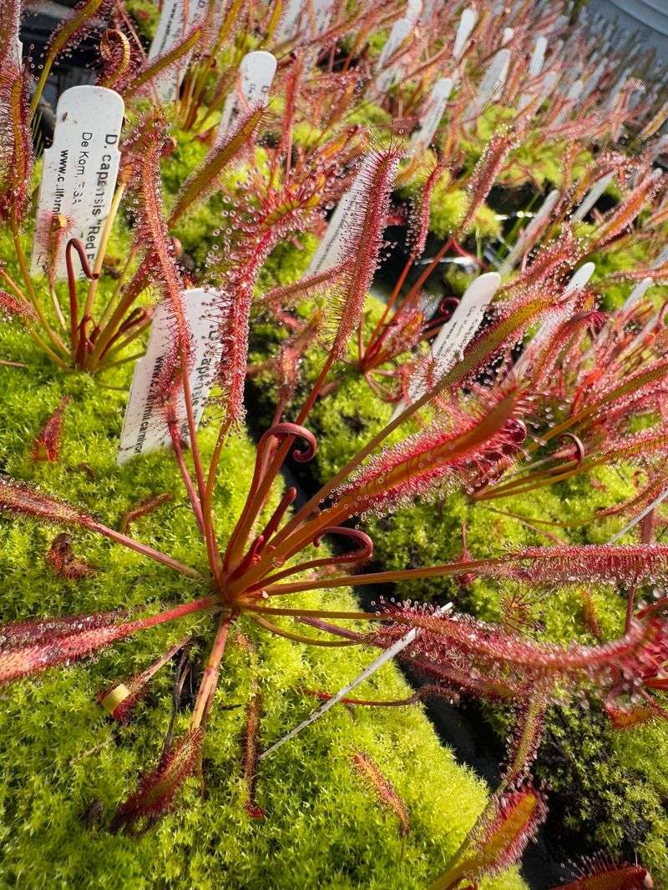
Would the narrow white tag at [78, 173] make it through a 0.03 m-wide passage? yep
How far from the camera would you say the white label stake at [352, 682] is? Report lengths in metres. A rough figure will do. approx. 0.17 m
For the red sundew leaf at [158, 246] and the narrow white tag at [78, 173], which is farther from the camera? the narrow white tag
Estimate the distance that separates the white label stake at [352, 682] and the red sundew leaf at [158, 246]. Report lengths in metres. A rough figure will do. approx. 0.09 m
